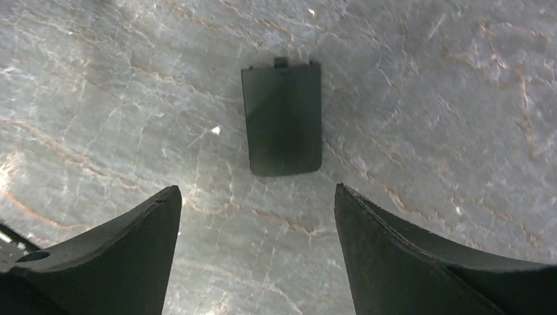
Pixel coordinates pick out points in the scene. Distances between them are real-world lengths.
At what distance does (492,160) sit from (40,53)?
0.24 meters

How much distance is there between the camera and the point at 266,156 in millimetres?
174

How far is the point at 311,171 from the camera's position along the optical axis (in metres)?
0.18

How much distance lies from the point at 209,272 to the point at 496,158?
17.9 cm

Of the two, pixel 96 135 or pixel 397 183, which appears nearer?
pixel 96 135

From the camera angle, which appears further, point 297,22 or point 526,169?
point 526,169

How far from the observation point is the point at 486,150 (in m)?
0.19

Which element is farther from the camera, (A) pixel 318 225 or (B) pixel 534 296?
(A) pixel 318 225

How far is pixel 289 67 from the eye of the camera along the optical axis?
0.16 m

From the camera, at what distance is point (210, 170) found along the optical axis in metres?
0.18

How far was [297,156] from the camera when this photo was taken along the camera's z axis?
176 mm

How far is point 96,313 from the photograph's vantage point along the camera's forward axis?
0.234 feet

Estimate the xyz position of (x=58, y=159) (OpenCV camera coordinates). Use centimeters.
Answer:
(-11.6, 0.1, 16.9)

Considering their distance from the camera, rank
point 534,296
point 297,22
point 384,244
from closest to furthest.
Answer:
point 534,296 < point 384,244 < point 297,22

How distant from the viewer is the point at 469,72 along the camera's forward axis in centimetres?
17.4

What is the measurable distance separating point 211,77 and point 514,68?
0.15 metres

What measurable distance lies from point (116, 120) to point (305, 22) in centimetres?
10.5

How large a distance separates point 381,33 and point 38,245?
0.722 feet

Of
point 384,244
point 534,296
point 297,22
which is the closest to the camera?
point 534,296

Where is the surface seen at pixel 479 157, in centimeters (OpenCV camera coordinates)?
(11.2, 0.0, 19.3)

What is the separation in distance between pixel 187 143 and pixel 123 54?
0.05m

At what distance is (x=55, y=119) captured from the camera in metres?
0.16

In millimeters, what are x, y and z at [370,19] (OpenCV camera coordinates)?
(43, -66, 160)
